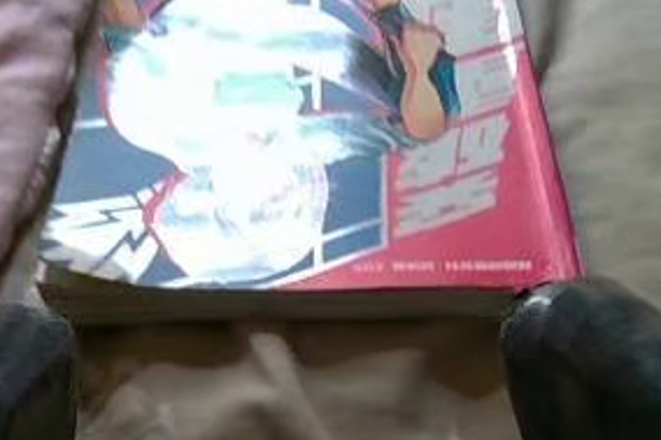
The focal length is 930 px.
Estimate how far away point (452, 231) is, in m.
0.263
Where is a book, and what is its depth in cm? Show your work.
Position in the image: (315, 112)
Edges: (81, 108), (539, 97)
Size in the image = √((539 - 81)² + (108 - 97)²) = 458 px
Real size ≈ 14.8 cm
Distance from the camera = focal length × real size / size in the image = 930 × 14.8 / 458 = 30.1 cm
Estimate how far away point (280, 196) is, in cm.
27.5
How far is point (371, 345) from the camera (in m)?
0.254
